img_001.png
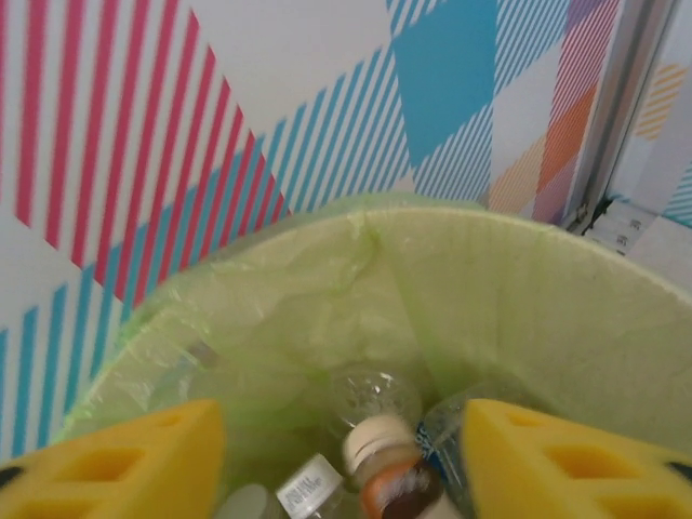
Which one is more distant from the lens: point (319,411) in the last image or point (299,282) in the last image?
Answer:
Point (319,411) in the last image, by depth.
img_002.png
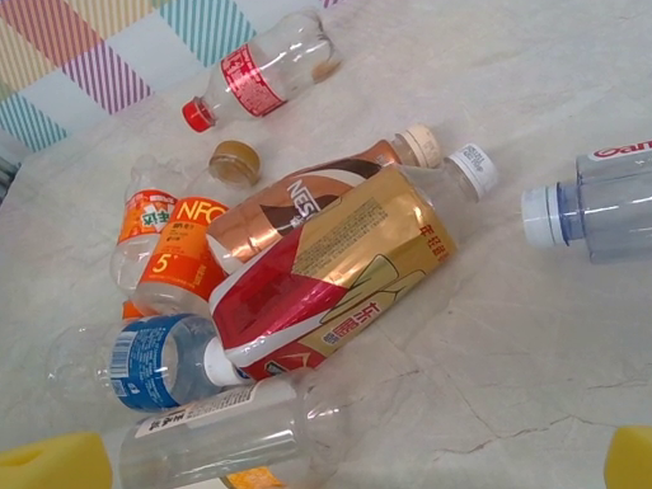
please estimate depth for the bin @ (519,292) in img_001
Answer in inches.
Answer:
8 inches from the camera.
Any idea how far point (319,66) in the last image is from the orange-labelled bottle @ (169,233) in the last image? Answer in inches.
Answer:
About 8 inches.
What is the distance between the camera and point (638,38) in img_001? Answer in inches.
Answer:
The depth is 15 inches.
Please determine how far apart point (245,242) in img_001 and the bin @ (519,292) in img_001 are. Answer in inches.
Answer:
It's about 5 inches.
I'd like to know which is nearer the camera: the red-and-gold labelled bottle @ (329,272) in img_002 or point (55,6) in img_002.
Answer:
It's the red-and-gold labelled bottle @ (329,272) in img_002.
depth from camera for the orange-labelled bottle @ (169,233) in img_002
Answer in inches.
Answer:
I'd say 14 inches.
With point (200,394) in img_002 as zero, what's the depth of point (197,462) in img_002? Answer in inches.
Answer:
-2 inches, approximately.
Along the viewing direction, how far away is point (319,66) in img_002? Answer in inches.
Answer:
Estimated at 18 inches.
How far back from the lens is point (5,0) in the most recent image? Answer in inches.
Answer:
I'd say 23 inches.
